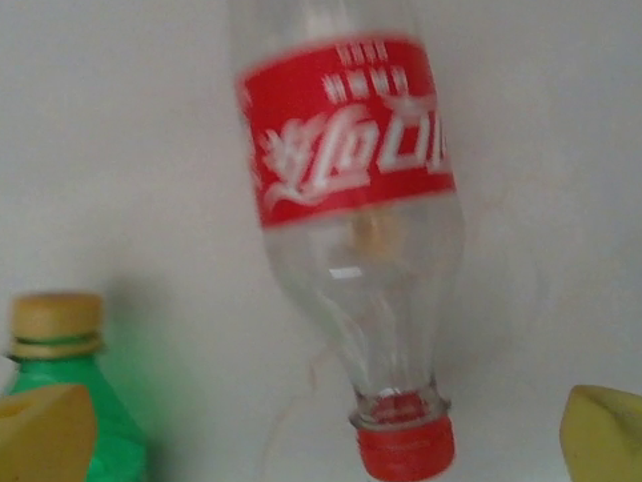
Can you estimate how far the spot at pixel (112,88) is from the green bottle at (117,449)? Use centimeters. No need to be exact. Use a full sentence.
The 3D distance between the green bottle at (117,449) and the spot at pixel (112,88) comes to 14 centimetres.
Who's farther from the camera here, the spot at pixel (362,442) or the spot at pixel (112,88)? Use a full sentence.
Depth comparison of the spot at pixel (362,442) and the spot at pixel (112,88): the farther is the spot at pixel (112,88).
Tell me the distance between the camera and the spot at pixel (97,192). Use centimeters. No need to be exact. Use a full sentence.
The camera's distance to the spot at pixel (97,192) comes out to 22 centimetres.
